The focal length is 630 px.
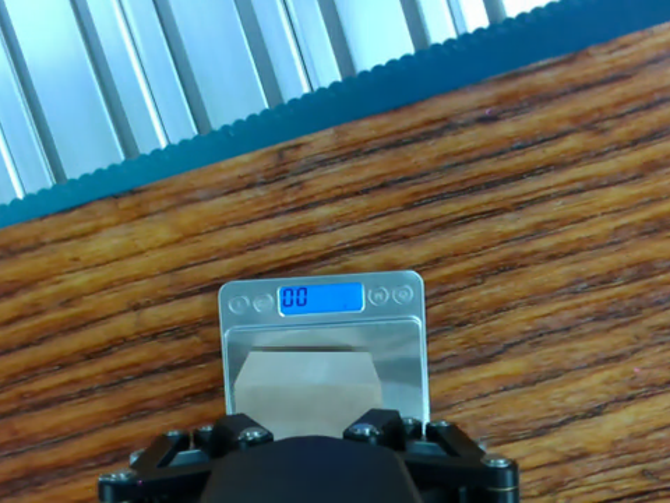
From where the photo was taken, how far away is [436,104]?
32.9cm

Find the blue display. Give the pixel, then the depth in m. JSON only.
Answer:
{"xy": [321, 296], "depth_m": 0.322}

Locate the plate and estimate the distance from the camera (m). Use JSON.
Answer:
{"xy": [402, 348], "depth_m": 0.324}

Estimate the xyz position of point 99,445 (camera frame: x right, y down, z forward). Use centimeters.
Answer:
(-12.6, 10.4, 33.5)

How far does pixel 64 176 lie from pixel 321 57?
0.482 ft

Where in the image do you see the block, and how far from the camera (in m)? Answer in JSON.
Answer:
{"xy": [306, 380], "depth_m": 0.240}

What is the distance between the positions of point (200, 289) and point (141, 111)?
97 millimetres

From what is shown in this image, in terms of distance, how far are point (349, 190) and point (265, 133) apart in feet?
0.173

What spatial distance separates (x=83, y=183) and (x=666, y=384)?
0.327 metres

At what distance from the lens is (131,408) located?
0.334 metres

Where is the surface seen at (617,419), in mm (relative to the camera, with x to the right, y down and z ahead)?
(152, 91, 345)

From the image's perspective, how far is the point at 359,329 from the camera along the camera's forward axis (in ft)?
1.059

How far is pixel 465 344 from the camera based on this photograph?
0.339 meters

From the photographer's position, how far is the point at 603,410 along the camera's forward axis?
0.345 meters

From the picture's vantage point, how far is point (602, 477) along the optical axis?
1.141 feet

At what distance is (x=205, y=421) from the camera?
0.336m

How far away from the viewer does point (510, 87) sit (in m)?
0.330
